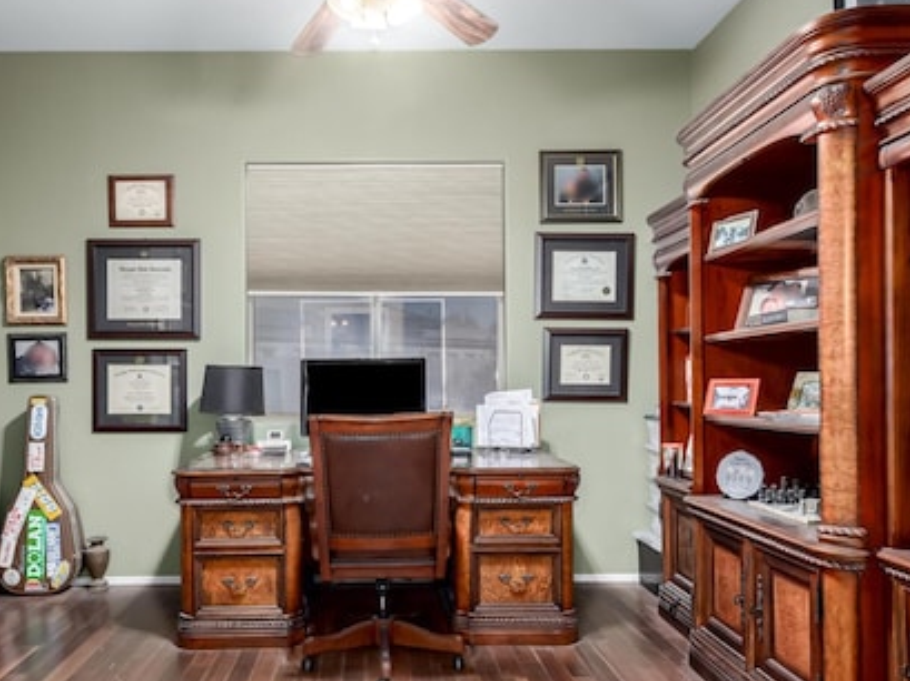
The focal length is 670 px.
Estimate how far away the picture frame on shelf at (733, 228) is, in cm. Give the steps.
Edge pixels: (708, 251), (757, 210)
Physical size ≈ 24.8 cm
Size in the image = √((757 - 708)² + (251 - 210)²) = 64 px
Depth = focal length · physical size / size in the image = 670 · 24.8 / 64 = 259.6 cm
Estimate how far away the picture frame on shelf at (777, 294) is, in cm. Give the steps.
Edge pixels: (741, 302), (818, 294)
Physical size ≈ 28.7 cm
Size in the image = √((818 - 741)² + (302 - 294)²) = 77 px
Depth = focal length · physical size / size in the image = 670 · 28.7 / 77 = 249.7 cm
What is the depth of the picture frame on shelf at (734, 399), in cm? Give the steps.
Edge pixels: (705, 397), (758, 397)
Physical size ≈ 20.7 cm
Size in the image = 758 - 705 = 53 px
Depth = focal length · physical size / size in the image = 670 · 20.7 / 53 = 261.7 cm
